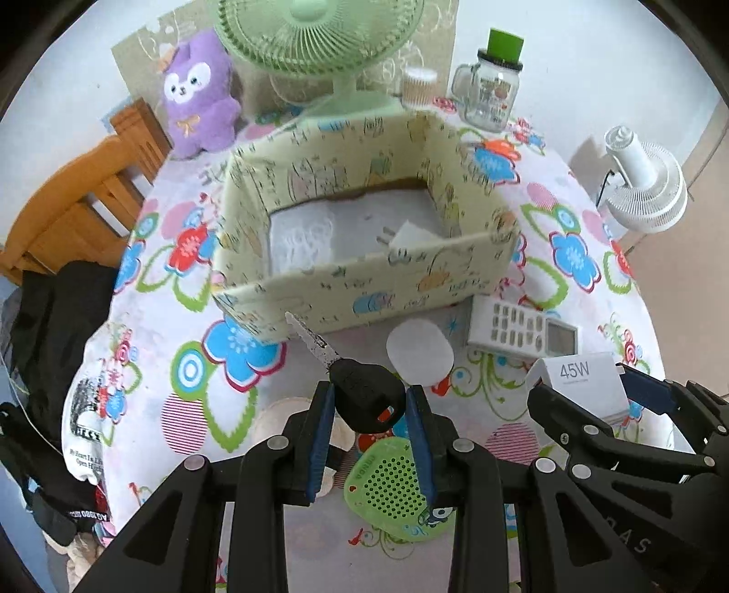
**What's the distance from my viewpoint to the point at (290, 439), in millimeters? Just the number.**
77

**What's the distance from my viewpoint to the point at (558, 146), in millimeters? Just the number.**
520

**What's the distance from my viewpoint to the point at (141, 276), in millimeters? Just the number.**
267

